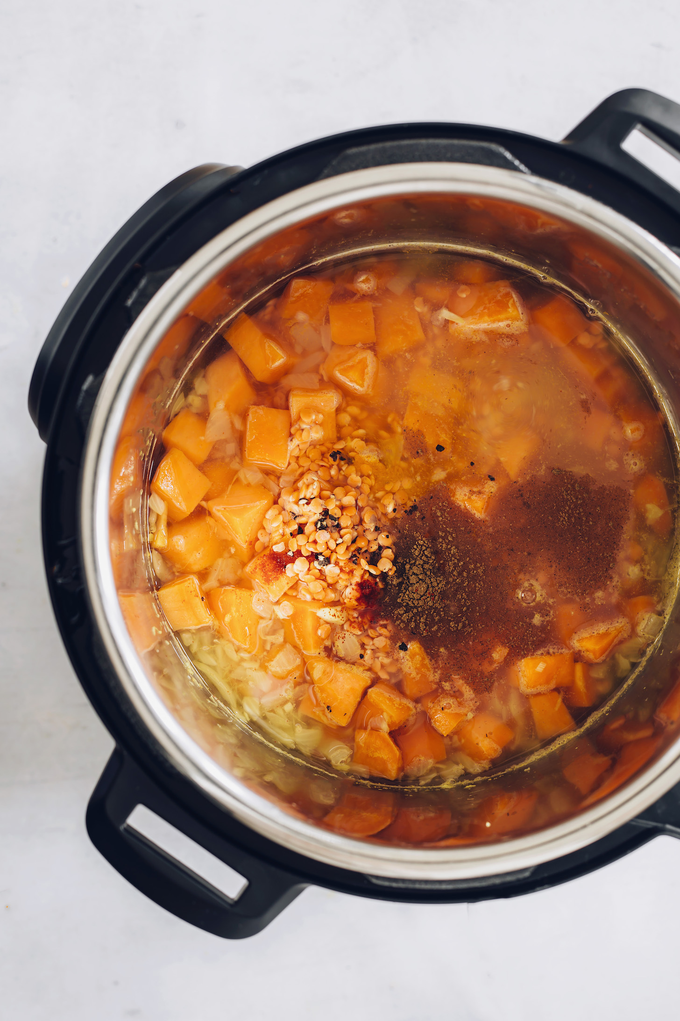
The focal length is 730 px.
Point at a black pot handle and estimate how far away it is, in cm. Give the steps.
Pixel: (171, 871)
Edges: (92, 795), (271, 920)
Apparent size = sqrt((271 - 92)^2 + (920 - 795)^2) = 218 px
Real size ≈ 7.7 cm
Depth = focal length * real size / apparent size = 730 * 7.7 / 218 = 25.8 cm
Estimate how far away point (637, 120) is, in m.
0.238
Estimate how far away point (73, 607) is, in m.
0.253
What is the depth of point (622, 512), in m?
0.316
